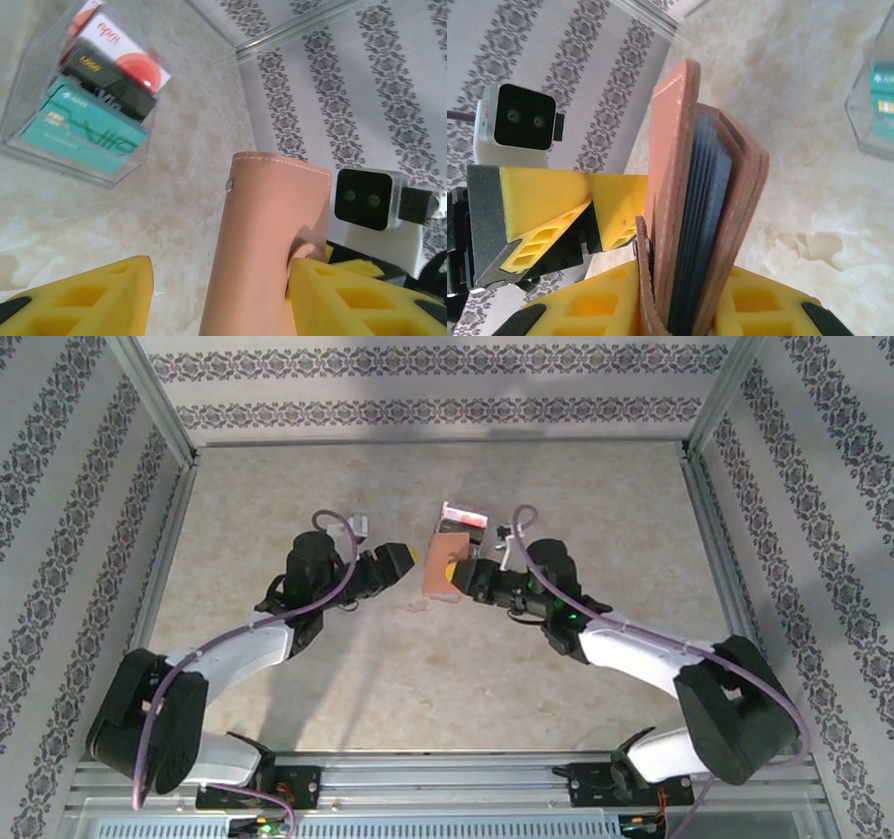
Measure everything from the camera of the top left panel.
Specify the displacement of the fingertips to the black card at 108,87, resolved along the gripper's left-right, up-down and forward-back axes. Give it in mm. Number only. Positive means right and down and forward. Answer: (-98, -33, 174)
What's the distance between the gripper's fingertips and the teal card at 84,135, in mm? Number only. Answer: 188
